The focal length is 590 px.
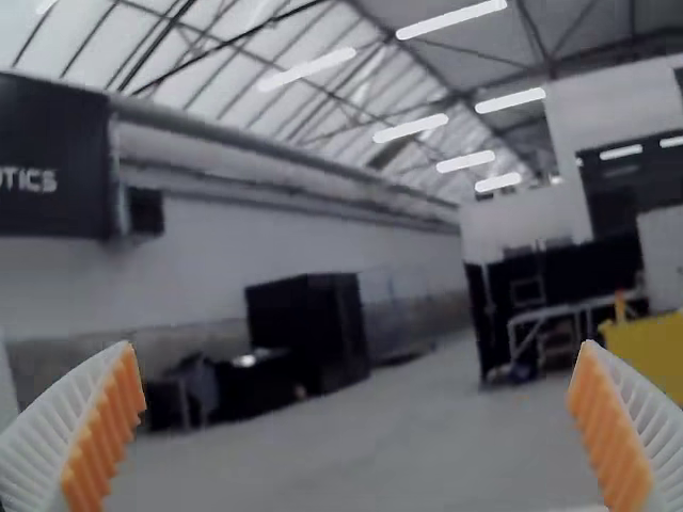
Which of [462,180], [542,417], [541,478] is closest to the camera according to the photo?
[541,478]

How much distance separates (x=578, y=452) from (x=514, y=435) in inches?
33.74

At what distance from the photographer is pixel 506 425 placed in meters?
4.77

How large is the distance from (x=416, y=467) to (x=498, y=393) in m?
2.35

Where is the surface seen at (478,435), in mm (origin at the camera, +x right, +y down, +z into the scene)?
(1077, 1395, 4644)

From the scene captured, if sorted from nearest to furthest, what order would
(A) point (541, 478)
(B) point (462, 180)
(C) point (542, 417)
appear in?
(A) point (541, 478), (C) point (542, 417), (B) point (462, 180)

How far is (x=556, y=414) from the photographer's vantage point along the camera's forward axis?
15.554 feet

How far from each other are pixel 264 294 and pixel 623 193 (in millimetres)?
4559

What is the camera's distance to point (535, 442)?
4.12 metres

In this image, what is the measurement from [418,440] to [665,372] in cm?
222.3

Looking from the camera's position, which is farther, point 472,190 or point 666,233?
point 472,190

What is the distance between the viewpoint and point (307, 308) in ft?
21.91

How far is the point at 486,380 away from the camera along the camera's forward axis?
6768 millimetres

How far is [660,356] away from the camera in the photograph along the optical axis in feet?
11.10

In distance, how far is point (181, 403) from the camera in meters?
4.95

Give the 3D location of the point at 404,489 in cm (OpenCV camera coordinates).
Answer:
(36.6, 145.6, 363.3)

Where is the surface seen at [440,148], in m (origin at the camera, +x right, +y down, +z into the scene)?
(1.658, -2.199, 10.508)

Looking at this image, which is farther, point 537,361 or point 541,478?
point 537,361

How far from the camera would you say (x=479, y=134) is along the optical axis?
10.39 m

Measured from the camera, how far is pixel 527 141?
1009.4 cm

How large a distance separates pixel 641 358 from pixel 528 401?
83.46 inches

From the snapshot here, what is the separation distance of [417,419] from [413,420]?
0.04 meters

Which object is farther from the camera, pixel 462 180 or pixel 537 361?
pixel 462 180
